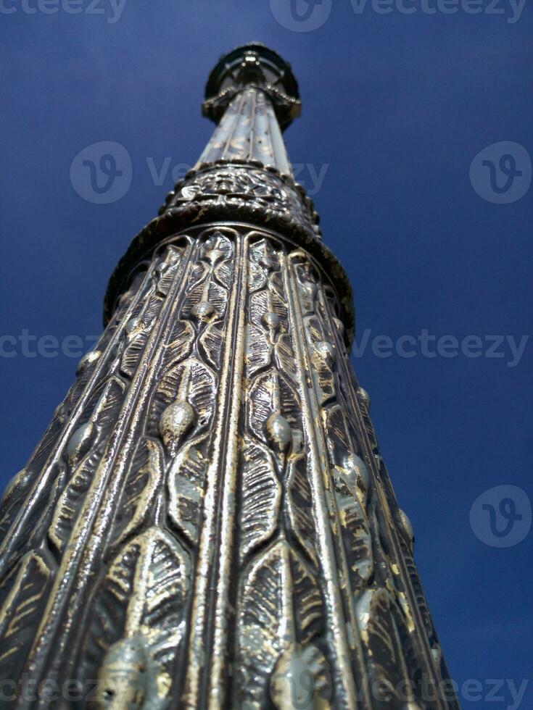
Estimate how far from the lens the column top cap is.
around 3.40 m
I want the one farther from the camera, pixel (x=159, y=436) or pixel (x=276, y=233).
pixel (x=276, y=233)
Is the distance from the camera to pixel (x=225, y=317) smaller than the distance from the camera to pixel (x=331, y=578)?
nope
